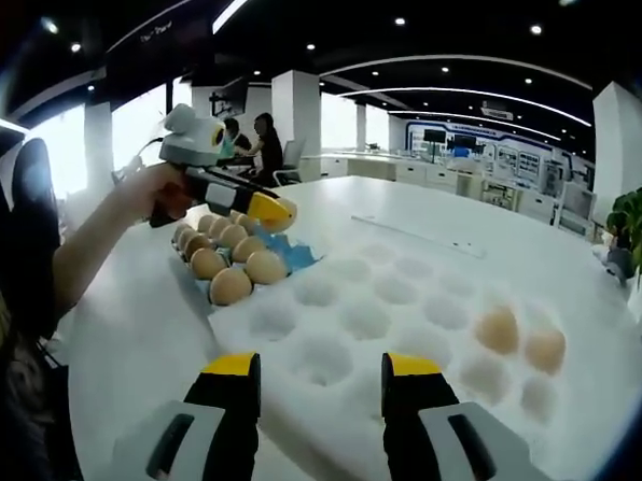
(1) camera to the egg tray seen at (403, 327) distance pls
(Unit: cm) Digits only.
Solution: 16
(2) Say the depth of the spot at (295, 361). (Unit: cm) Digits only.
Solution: 13
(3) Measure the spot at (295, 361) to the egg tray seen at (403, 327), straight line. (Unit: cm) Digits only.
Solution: 8
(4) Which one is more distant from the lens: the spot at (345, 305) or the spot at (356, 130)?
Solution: spot at (356, 130)
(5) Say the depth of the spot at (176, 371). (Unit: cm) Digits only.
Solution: 14
